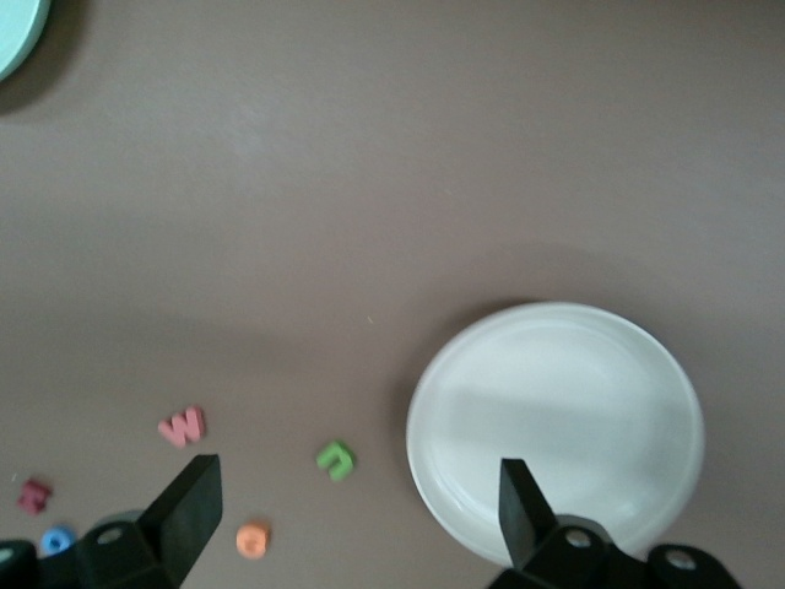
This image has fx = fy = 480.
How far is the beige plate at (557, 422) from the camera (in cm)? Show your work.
Physical span ~ 19.9 cm
Edges: (406, 447), (701, 416)
Span in pixels = sqrt((701 - 406)**2 + (447 - 416)**2) = 297 px
Distance from the camera = focal length * physical span / span in pixels = 480 * 19.9 / 297 = 32.2 cm
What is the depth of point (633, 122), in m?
0.309
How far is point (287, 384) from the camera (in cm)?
36.4
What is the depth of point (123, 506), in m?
0.399
